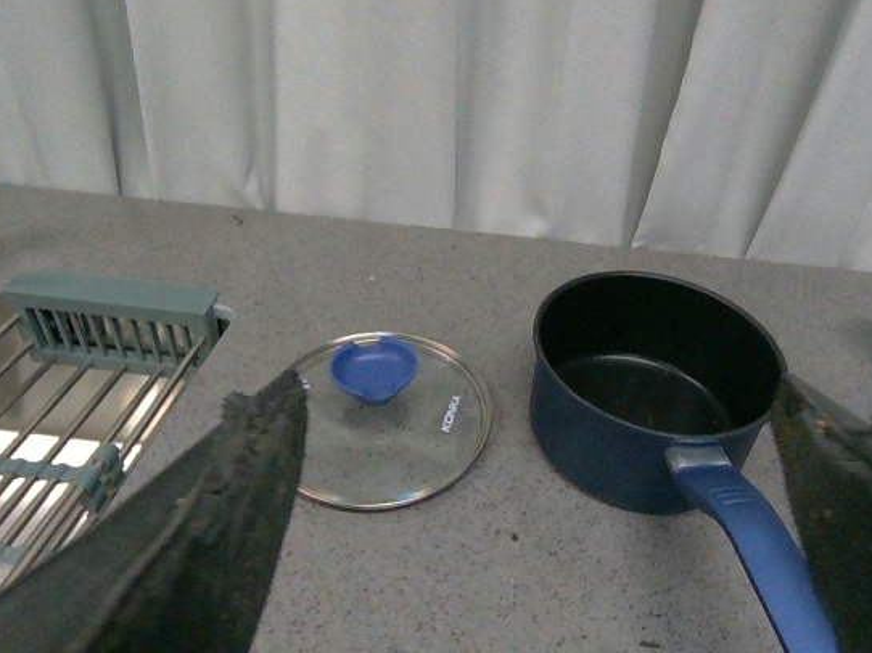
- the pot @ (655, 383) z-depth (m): 0.52
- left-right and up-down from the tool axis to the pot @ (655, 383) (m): right: 0.14 / down: 0.27
